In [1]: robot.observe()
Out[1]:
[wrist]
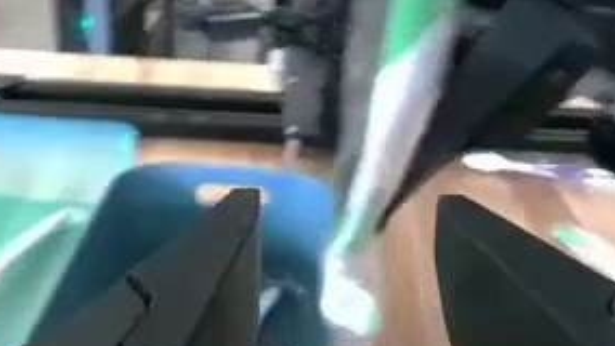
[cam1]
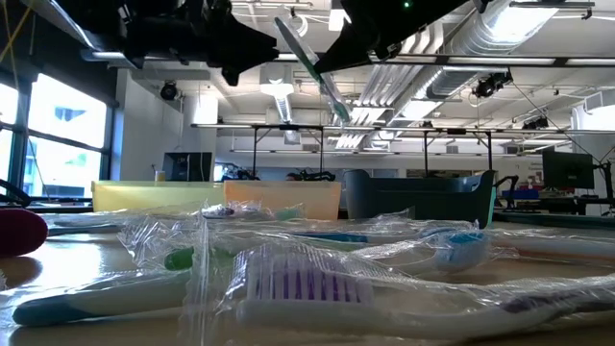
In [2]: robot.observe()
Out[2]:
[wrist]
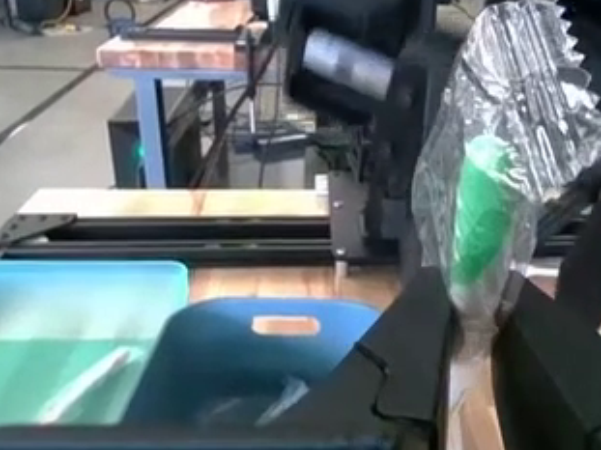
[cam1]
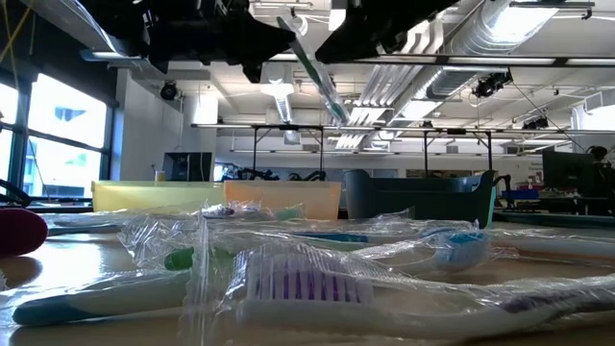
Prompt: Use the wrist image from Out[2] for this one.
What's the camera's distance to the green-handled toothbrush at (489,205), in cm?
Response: I'd estimate 7.6 cm.

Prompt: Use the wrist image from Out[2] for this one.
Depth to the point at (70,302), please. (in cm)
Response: About 53.1 cm.

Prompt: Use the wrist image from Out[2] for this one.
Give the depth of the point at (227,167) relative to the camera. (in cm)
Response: About 250.7 cm from the camera.

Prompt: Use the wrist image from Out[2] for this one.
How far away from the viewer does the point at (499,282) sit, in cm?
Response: Roughly 8.1 cm.

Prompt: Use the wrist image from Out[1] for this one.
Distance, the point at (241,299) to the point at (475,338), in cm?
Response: ~3.0 cm

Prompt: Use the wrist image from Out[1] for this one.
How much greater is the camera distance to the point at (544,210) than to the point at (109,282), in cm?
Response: Approximately 16.7 cm.

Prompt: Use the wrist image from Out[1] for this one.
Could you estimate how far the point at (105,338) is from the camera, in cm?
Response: It's about 6.3 cm away.

